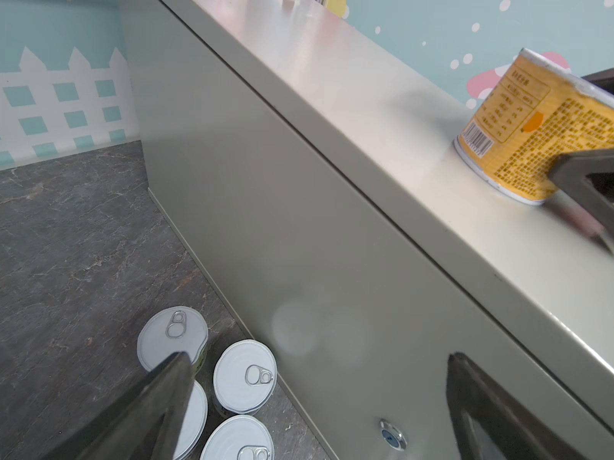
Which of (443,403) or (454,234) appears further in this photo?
(443,403)

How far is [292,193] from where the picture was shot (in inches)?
7.77

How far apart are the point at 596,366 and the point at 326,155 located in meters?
0.153

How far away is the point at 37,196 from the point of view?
436 millimetres

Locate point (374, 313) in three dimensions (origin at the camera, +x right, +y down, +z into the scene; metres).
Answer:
(0.048, 0.055, 0.183)

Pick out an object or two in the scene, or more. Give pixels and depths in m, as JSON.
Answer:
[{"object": "yellow can", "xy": [533, 128], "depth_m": 0.139}]

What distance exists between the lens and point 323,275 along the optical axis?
0.208 m

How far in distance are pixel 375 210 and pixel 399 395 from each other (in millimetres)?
142

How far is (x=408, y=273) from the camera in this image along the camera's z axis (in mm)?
149

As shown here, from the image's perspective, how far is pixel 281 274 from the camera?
0.848 feet

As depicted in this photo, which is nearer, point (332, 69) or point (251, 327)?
point (332, 69)

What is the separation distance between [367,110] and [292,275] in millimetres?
146

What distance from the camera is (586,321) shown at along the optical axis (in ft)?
0.363

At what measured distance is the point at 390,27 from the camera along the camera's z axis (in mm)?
630

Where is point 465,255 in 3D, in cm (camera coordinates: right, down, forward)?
(7.6, 1.1, 12.1)

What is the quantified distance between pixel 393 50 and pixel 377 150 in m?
0.665

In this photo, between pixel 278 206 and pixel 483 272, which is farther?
pixel 278 206

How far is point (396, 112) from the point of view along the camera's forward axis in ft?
0.614
